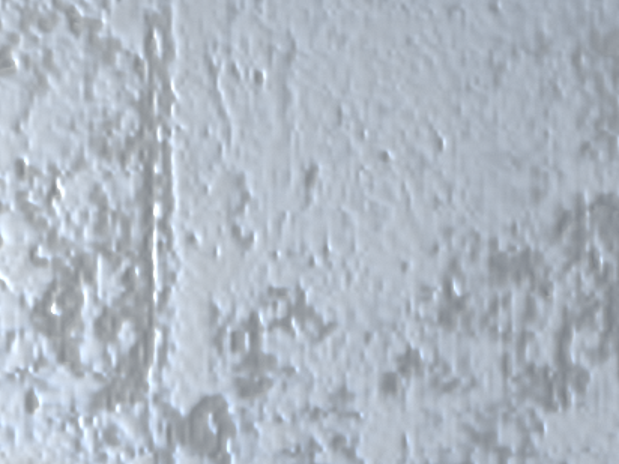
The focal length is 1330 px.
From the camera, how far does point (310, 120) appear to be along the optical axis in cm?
64

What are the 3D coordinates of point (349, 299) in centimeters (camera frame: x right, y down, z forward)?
(2, 3, 64)

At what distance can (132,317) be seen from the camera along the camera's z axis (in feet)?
2.13

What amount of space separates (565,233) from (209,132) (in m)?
0.18

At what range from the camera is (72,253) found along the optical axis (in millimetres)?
656

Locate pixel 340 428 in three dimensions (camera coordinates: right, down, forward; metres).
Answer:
(0.01, 0.09, 0.64)

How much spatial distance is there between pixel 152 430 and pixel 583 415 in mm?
206

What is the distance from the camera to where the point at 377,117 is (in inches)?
25.3

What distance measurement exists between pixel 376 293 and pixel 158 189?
0.12 metres

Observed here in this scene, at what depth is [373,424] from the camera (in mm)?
635

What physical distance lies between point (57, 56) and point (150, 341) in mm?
143

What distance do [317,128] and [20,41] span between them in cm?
15

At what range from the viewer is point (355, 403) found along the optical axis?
0.64 metres

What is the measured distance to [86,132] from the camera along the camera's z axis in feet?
2.16

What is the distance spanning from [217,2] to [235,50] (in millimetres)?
25

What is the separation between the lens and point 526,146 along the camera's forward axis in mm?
632

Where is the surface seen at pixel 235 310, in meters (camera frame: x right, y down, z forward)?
(-0.04, 0.04, 0.64)

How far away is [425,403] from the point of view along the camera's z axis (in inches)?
24.9
